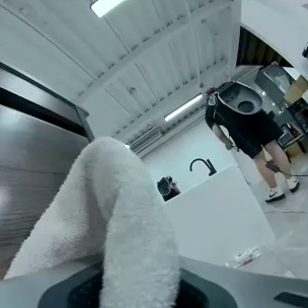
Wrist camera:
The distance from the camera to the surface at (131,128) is 170 inches.
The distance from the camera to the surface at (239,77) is 180 inches.
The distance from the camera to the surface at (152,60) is 114 inches.
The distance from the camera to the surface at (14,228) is 3 inches.
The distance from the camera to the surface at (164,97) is 165 inches.
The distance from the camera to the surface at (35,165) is 4 inches.
